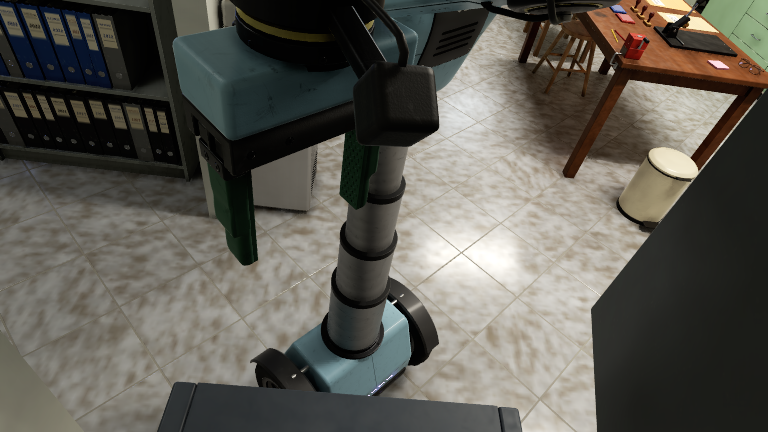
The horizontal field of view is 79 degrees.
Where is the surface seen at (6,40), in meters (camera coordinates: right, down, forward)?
(-1.488, -0.692, 1.841)

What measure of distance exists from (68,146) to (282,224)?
107.7 cm

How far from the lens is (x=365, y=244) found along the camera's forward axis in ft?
3.564

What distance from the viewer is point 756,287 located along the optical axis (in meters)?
0.244

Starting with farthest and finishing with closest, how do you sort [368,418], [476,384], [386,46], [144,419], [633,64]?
[633,64]
[476,384]
[144,419]
[368,418]
[386,46]

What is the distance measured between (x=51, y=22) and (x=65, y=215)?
2.652 ft

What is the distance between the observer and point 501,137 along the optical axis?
9.909 ft

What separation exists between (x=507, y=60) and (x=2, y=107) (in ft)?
10.928

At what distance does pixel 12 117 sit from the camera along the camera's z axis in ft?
6.901

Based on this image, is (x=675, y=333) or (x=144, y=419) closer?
(x=675, y=333)

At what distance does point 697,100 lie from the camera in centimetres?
381.0

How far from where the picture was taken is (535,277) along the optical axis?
7.264 ft

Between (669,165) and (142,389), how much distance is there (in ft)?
8.351

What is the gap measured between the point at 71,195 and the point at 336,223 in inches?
48.53

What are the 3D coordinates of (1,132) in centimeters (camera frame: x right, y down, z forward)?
(-177.0, -38.6, 216.2)

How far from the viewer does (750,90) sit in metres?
2.387

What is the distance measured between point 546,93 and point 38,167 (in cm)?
323.5

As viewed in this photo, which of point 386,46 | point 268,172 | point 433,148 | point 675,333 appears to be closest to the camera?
point 386,46

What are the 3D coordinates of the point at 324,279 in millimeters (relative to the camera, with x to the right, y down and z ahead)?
(-259, 277, 2036)

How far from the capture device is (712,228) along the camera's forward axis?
29.7 cm

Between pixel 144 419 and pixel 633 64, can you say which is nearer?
pixel 144 419

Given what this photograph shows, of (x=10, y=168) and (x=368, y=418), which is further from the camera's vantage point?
(x=10, y=168)

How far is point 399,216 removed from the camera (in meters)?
2.376
